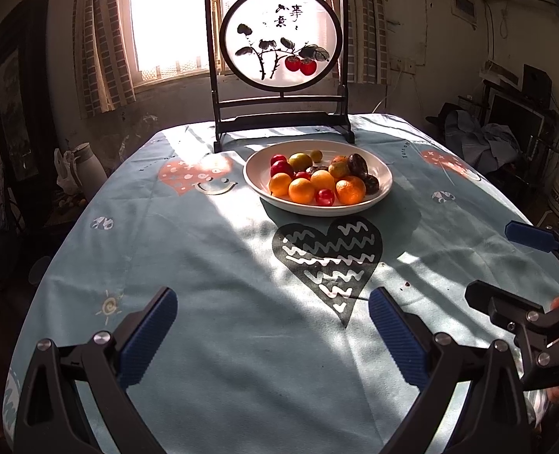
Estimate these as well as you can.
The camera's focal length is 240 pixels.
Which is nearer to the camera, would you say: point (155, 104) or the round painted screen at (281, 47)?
The round painted screen at (281, 47)
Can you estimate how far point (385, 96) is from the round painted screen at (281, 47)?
91.6cm
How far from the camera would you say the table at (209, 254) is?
29.0cm
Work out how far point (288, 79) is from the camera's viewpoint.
52.2cm
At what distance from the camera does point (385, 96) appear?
109.9cm
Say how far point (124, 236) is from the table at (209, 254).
15.0cm
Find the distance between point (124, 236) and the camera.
30.8cm
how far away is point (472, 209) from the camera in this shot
32.7cm
